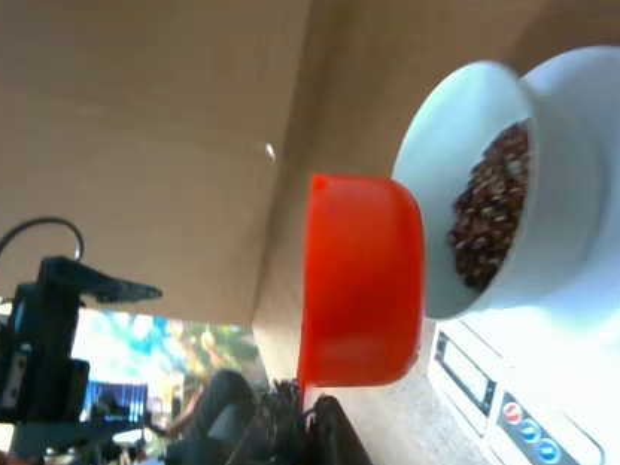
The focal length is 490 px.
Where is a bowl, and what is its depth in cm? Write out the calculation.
Pixel: (483, 100)
Opposite edges: (469, 64), (529, 302)
Span in the image = √((529 - 469)² + (302 - 64)²) = 245 px
True span ≈ 11.0 cm
Distance = focal length × true span / span in the image = 490 × 11.0 / 245 = 22.0 cm
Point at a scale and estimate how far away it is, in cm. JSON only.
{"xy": [559, 370], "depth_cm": 22.7}
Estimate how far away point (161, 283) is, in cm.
104.4
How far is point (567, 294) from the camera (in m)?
0.208
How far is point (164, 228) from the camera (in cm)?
101.7
